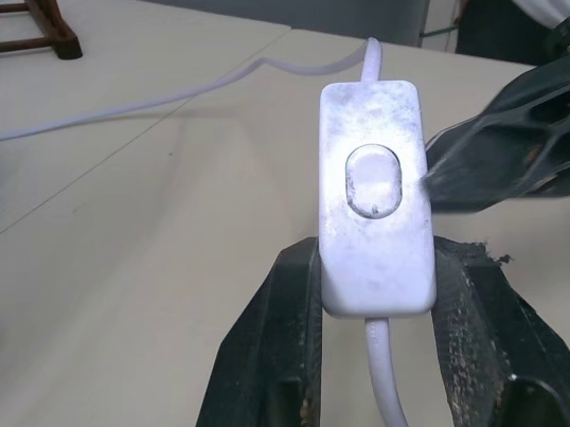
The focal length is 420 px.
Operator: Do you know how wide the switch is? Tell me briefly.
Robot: To grasp the switch, the gripper must open about 0.012 meters.
